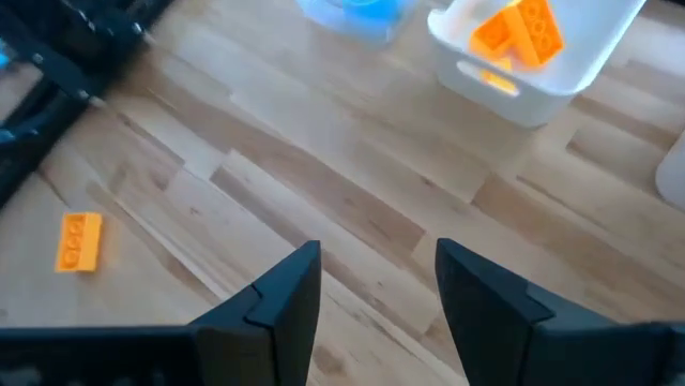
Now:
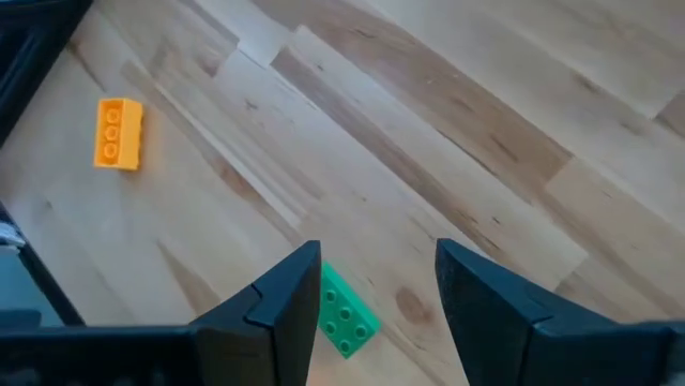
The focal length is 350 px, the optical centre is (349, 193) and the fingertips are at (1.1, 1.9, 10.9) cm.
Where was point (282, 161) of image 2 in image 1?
[219, 253]
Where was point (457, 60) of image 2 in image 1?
[344, 171]
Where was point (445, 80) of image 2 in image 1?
[338, 186]
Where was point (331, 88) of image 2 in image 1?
[256, 195]
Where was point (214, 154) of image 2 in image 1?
[163, 252]
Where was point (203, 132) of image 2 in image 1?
[155, 234]
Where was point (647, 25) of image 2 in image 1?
[456, 143]
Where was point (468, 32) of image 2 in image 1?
[350, 152]
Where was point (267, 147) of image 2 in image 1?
[207, 243]
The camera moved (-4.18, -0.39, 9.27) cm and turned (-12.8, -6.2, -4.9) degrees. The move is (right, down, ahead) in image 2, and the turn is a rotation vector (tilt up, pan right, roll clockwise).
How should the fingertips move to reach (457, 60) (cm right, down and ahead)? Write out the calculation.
Match in image 1: (344, 171)
Lens distortion: small
Without the rotation = (344, 171) rotated by (12.8, 6.2, 4.9) degrees = (388, 91)
Disparity in x = 388 - 457 = -69 px
Pixels from centre = 388 - 349 = 39 px
Depth = (focal length * move right - pixels from centre * move ahead) / disparity = (350 * (-4.18) - 39 * 9.27) / (-69) = (-1463 - 361.53) / (-69) = -1824.53 / (-69) = 26.4 cm
Right of the camera = (x - centre x) * depth / focal length = (457 - 349) * 26.4 / 350 = 8.1 cm
Down from the camera = (y - centre y) * depth / focal length = (60 - 193) * 26.4 / 350 = -10.0 cm
Offset = (right, down, depth) - fingertips = (8.1, -10.0, 26.4) - (1.1, 1.9, 10.9) = (7.0, -11.9, 15.5) cm
Would the fingertips close on that exact spot? no
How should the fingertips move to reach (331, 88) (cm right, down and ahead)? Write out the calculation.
Match in image 1: (256, 195)
Lens distortion: small
Without the rotation = (256, 195) rotated by (12.8, 6.2, 4.9) degrees = (297, 110)
Disparity in x = 297 - 331 = -34 px
Pixels from centre = 297 - 349 = -52 px
Depth = (focal length * move right - pixels from centre * move ahead) / disparity = (350 * (-4.18) - (-52) * 9.27) / (-34) = (-1463 - (-482.04)) / (-34) = -980.96 / (-34) = 28.9 cm
Right of the camera = (x - centre x) * depth / focal length = (331 - 349) * 28.9 / 350 = -1.5 cm
Down from the camera = (y - centre y) * depth / focal length = (88 - 193) * 28.9 / 350 = -8.7 cm
Offset = (right, down, depth) - fingertips = (-1.5, -8.7, 28.9) - (1.1, 1.9, 10.9) = (-2.6, -10.6, 18.0) cm
Would the fingertips close on that exact spot? no
